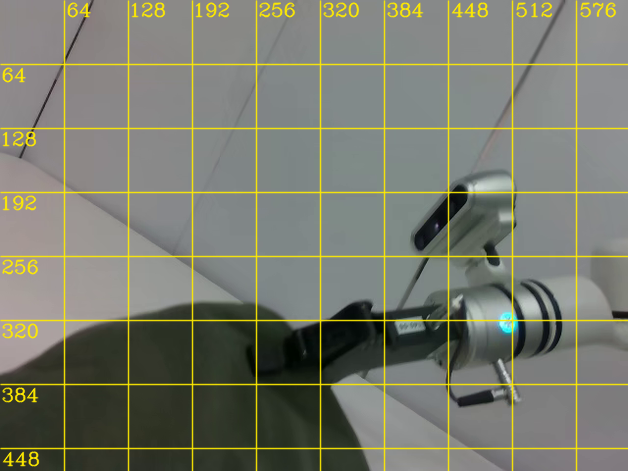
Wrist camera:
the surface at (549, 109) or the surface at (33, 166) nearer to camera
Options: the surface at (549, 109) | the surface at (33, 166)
the surface at (549, 109)

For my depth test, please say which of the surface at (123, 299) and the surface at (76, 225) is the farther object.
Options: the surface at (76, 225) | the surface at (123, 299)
the surface at (76, 225)

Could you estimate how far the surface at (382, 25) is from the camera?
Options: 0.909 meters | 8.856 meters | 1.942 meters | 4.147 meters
0.909 meters

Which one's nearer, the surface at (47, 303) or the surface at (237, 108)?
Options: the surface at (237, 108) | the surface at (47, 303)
the surface at (47, 303)

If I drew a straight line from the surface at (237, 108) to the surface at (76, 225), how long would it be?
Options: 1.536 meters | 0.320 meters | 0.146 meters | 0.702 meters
0.320 meters

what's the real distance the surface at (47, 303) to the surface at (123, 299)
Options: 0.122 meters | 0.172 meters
0.122 meters

